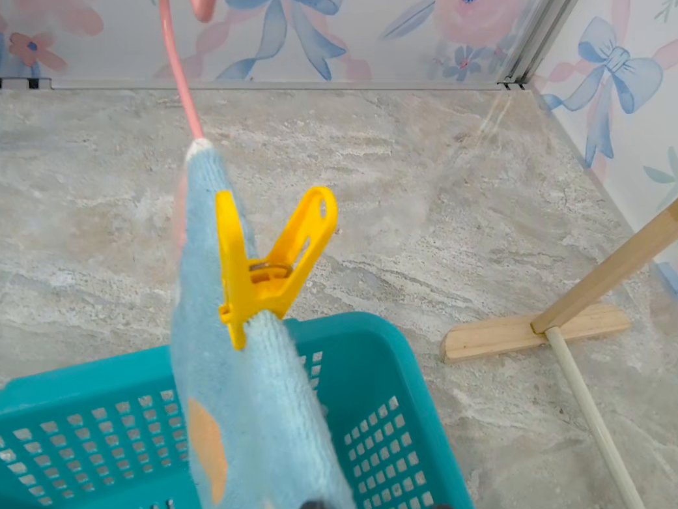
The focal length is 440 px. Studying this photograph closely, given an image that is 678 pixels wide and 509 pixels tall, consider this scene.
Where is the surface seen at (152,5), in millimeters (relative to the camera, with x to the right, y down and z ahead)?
(-194, -246, 504)

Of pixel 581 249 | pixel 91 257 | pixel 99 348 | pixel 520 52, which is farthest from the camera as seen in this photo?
pixel 520 52

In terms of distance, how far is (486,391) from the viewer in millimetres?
375

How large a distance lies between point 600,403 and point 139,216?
1.488 feet

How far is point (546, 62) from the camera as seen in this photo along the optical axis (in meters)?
0.66

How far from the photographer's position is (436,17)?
0.60 meters

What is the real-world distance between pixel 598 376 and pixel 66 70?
2.126 ft

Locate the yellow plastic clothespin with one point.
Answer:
(266, 270)

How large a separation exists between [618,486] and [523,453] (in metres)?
0.08

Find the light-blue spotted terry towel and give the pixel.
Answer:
(223, 427)

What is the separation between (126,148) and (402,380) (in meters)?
0.34

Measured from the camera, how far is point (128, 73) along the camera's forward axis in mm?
555

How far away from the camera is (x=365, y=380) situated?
11.19 inches

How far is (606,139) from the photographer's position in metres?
0.58

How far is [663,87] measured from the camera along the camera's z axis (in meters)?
0.50

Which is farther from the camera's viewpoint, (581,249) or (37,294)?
(581,249)

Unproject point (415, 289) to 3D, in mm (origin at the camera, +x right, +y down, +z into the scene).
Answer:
(76, 32, 420)

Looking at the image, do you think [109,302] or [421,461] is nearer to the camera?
[421,461]

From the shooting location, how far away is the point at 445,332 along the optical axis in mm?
399
